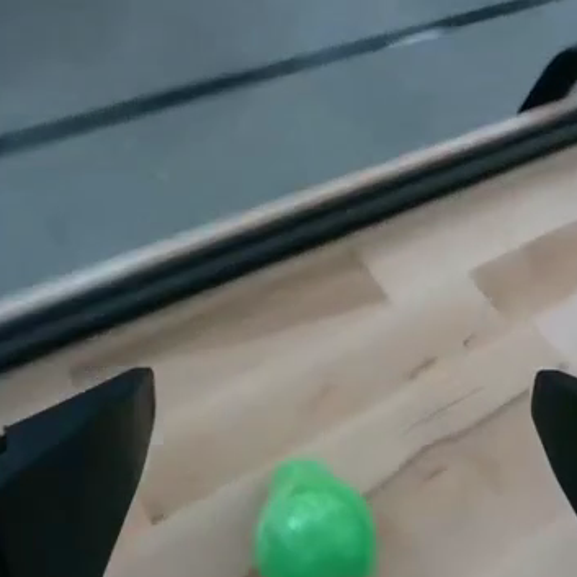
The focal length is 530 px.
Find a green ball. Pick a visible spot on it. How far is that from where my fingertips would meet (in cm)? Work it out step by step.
Where the fingertips would meet: at (347, 391), depth ≈ 11.0 cm
Green ball: at (314, 536), depth ≈ 20.0 cm
Ahead = object depth − fingertip depth = 20.0 − 11.0 = 9.0 cm
Right of the fingertips ≈ -0.4 cm
Down from the fingertips ≈ 7.1 cm
Straight-line distance = √(ahead² + right² + down²) = √(9.0² + (-0.4)² + 7.1²) = 11.5 cm
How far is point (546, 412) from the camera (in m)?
0.102
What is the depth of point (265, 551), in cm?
20.9
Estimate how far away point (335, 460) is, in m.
0.262
